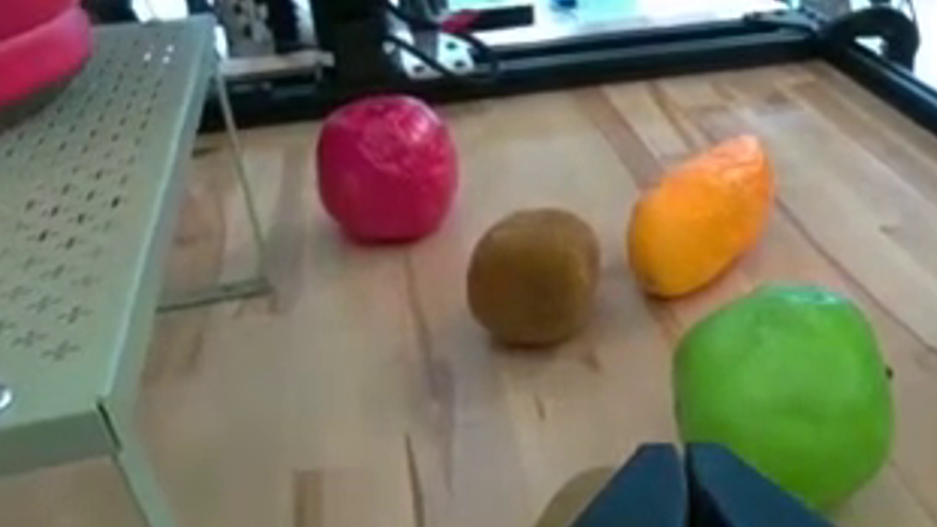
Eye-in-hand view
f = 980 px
Pushing a blind up over this picture from the bottom, which disappears first: the kiwi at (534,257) or the green ball?
Answer:
the green ball
If the robot visits the green ball first and then the kiwi, which way does it travel between them, right or left?
Answer:
left
To help someone find the kiwi, should I tell them to look left of the green ball in the image?
Answer:
yes
Trimming the picture strip by strip from its bottom, does the green ball survive longer than the kiwi?
Answer:
no
